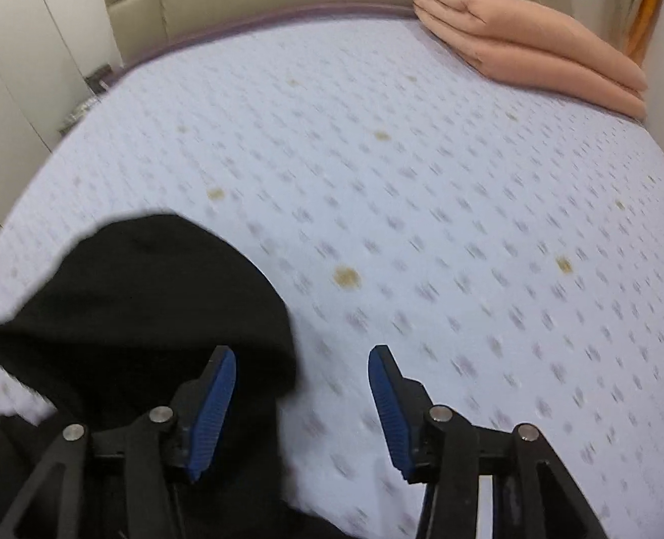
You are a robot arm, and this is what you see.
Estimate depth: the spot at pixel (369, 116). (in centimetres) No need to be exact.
roughly 40 centimetres
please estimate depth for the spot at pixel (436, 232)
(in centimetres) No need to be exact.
roughly 28 centimetres
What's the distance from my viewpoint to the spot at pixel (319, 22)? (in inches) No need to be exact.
roughly 31 inches
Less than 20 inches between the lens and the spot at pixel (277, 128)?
yep
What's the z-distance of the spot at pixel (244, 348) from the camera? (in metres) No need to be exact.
roughly 0.17 metres
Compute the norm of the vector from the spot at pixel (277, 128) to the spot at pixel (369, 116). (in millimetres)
roughly 132 millimetres
